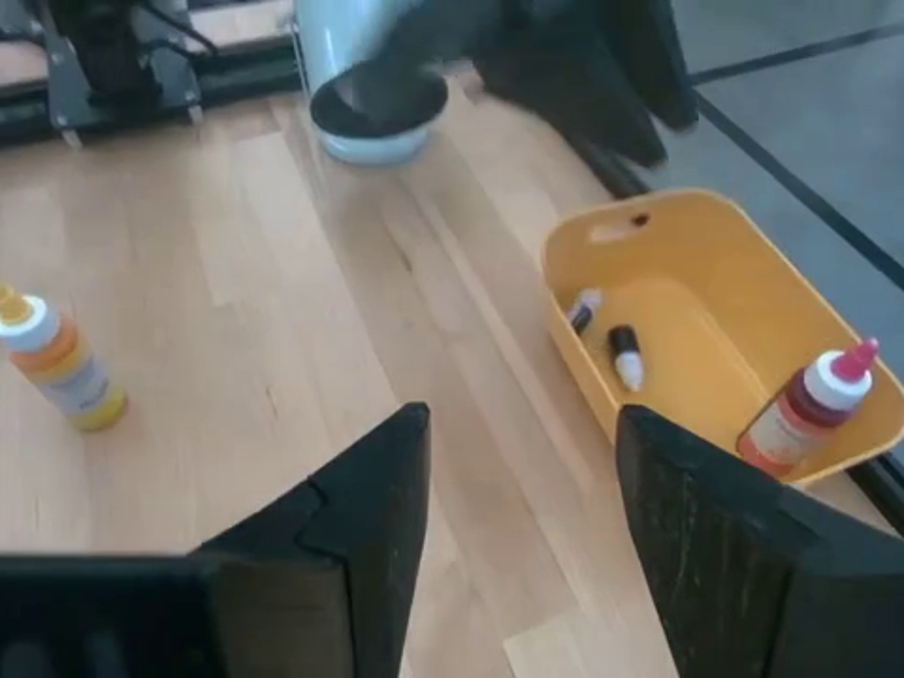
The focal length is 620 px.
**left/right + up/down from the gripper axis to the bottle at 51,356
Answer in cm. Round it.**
24 left / 7 down

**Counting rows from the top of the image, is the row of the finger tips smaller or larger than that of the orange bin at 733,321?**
larger

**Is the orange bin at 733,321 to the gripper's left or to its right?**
right

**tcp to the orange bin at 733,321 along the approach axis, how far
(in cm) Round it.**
31

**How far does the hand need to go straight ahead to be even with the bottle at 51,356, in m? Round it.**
0.21

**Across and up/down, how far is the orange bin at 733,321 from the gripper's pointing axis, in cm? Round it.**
17 right / 8 down

